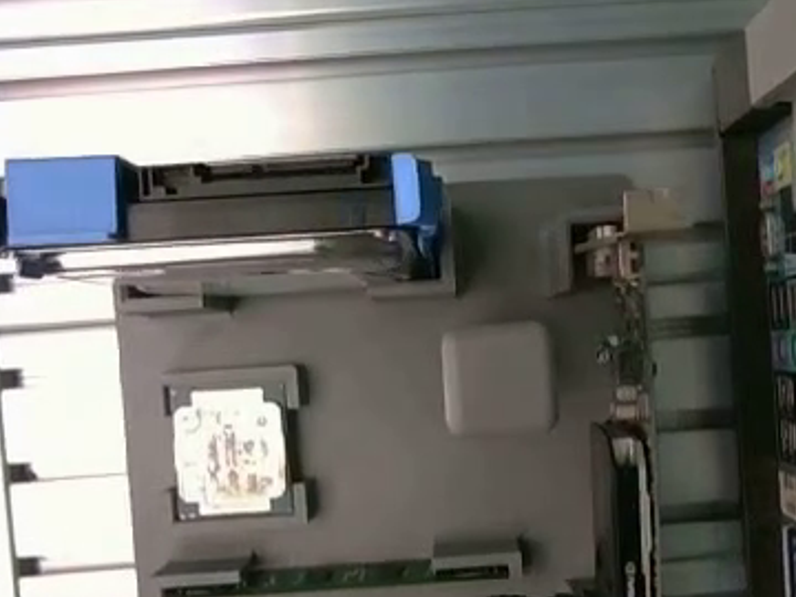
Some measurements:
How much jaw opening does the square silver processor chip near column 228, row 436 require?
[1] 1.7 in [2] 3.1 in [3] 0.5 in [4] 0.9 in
1
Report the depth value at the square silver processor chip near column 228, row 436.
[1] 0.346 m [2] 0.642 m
1
